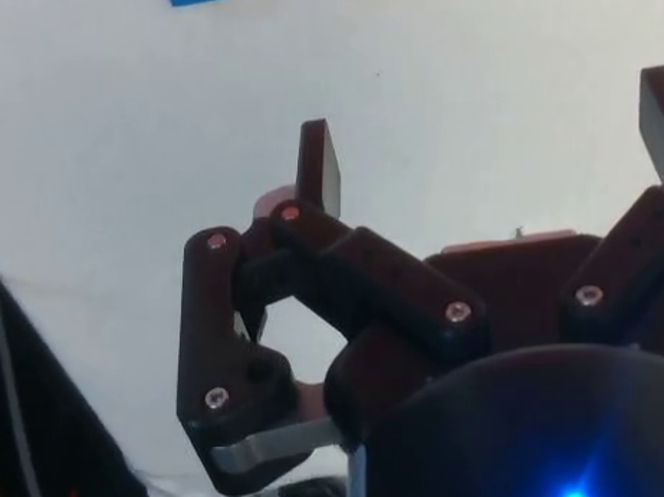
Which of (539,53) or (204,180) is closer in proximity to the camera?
(539,53)

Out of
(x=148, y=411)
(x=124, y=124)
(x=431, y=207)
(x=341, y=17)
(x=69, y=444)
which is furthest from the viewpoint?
(x=69, y=444)

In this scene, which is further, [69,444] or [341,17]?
[69,444]

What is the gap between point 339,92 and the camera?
51.7 cm

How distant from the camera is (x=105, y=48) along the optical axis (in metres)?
0.501

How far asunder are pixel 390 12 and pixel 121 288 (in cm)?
30.8

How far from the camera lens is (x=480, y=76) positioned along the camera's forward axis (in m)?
0.504

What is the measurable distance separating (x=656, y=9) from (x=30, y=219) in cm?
42.0

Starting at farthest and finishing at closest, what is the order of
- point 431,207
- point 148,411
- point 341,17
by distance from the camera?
1. point 148,411
2. point 431,207
3. point 341,17

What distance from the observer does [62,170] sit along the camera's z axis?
1.883 ft

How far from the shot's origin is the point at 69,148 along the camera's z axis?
55.9 centimetres

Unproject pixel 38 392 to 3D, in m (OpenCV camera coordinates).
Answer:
(-0.401, 0.197, 1.219)

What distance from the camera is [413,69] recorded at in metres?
0.503

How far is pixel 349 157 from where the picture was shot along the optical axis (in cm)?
55.4

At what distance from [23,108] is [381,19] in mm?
225

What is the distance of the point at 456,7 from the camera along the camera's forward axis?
471mm

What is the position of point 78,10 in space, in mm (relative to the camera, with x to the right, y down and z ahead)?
(-139, -130, 484)

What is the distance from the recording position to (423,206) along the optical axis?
1.915 ft

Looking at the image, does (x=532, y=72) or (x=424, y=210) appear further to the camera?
(x=424, y=210)

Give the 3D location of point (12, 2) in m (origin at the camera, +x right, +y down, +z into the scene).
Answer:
(-0.174, -0.134, 0.483)

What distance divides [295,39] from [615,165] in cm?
22.0

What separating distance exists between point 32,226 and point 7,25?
6.49 inches

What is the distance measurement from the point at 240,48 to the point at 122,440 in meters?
0.466
